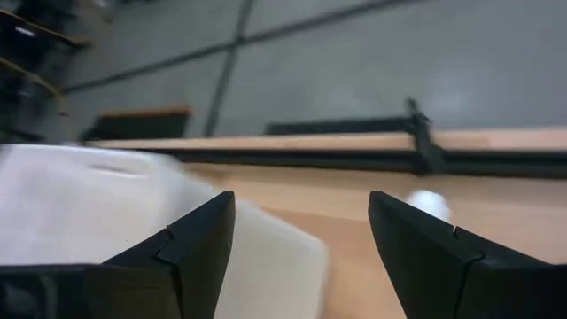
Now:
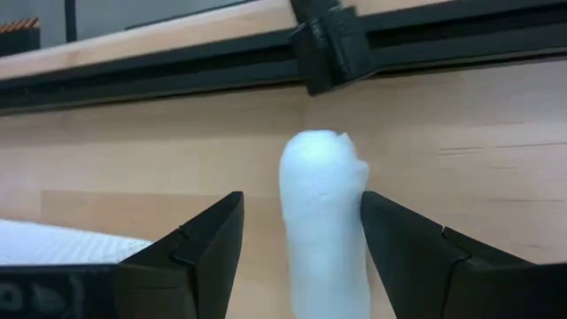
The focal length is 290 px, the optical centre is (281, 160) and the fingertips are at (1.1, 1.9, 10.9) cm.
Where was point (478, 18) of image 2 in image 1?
[505, 155]
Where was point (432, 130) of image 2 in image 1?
[479, 203]
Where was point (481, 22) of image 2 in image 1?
[506, 157]
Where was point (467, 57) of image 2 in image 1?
[498, 172]
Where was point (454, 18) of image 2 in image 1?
[492, 154]
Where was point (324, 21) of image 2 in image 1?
[425, 148]
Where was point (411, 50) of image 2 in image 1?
[471, 165]
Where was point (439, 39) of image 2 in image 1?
[485, 162]
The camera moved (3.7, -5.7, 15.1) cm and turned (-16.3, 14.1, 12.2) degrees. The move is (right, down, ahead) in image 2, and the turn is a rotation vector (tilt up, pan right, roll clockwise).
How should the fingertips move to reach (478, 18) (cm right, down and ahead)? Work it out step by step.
Match in image 1: (505, 155)
Lens distortion: small
Corrected for the turn = (505, 155) rotated by (16.3, -14.1, -12.2) degrees = (404, 39)
Disparity in x = 404 - 478 = -74 px
Pixels from centre = 404 - 281 = 123 px
Depth = (focal length * move right - pixels from centre * move ahead) / disparity = (290 * 3.7 - 123 * 15.1) / (-74) = (1073 - 1857.3) / (-74) = -784.3 / (-74) = 10.6 cm
Right of the camera = (x - centre x) * depth / focal length = (478 - 281) * 10.6 / 290 = 7.2 cm
Down from the camera = (y - centre y) * depth / focal length = (18 - 160) * 10.6 / 290 = -5.2 cm
From the fingertips = (right, down, depth) - fingertips = (7.2, -5.2, 10.6) - (1.1, 1.9, 10.9) = (6.1, -7.1, -0.3) cm
Would closing now pinch that exact spot? no
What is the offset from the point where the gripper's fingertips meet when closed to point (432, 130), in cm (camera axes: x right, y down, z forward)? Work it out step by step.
Match in image 1: (479, 203)
Lens distortion: small
Corrected for the turn = (479, 203) rotated by (16.3, -14.1, -12.2) degrees = (386, 89)
Disparity in x = 386 - 432 = -46 px
Pixels from centre = 386 - 281 = 105 px
Depth = (focal length * move right - pixels from centre * move ahead) / disparity = (290 * 3.7 - 105 * 15.1) / (-46) = (1073 - 1585.5) / (-46) = -512.5 / (-46) = 11.1 cm
Right of the camera = (x - centre x) * depth / focal length = (432 - 281) * 11.1 / 290 = 5.8 cm
Down from the camera = (y - centre y) * depth / focal length = (130 - 160) * 11.1 / 290 = -1.1 cm
From the fingertips = (right, down, depth) - fingertips = (5.8, -1.1, 11.1) - (1.1, 1.9, 10.9) = (4.7, -3.0, 0.2) cm
Would closing now pinch that exact spot? no
